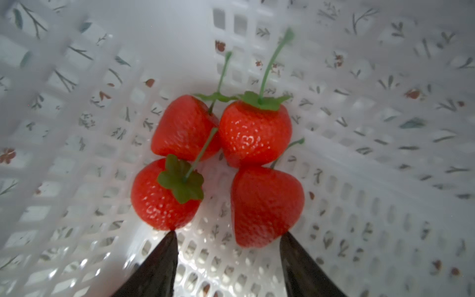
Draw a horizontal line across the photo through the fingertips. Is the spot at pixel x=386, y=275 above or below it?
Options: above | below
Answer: below
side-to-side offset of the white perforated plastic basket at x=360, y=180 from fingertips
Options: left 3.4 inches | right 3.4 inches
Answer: right 3.4 inches
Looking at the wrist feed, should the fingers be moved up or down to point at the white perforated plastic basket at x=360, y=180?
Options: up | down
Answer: up
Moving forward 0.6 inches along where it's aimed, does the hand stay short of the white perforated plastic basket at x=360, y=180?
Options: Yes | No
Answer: Yes
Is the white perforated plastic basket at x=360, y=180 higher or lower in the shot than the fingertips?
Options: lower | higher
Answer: higher
